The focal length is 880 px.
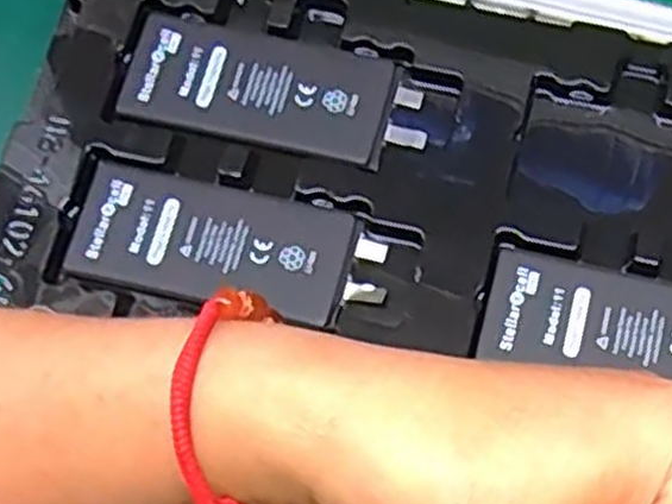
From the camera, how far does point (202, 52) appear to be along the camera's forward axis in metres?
0.348

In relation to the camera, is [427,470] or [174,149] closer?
[427,470]

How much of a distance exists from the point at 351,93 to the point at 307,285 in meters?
0.075

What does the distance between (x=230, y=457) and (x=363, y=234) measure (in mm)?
131

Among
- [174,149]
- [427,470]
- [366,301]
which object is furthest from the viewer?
[174,149]

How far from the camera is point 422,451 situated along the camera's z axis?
0.178 meters

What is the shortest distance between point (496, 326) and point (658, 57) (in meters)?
0.121

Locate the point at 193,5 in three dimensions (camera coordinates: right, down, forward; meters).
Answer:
(-0.051, -0.090, 0.353)

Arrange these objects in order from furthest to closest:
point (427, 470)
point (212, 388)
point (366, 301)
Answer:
point (366, 301) → point (212, 388) → point (427, 470)

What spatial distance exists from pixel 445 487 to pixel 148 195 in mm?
192

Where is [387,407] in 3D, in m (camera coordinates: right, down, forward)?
(0.011, 0.033, 0.186)

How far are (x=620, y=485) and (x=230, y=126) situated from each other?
0.690 feet

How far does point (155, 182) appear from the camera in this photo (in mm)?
333

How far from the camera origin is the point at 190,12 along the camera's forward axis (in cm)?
35.3

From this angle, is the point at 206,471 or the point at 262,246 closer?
the point at 206,471

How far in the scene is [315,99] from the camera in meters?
0.335

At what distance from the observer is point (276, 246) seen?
0.316 meters

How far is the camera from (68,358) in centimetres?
22.4

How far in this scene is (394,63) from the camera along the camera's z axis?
1.103 feet

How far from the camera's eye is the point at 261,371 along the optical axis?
20.0 cm

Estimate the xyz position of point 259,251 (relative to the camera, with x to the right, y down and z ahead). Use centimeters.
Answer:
(-2.6, 0.0, 31.6)

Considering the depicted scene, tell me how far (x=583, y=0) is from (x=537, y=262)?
15.3 centimetres
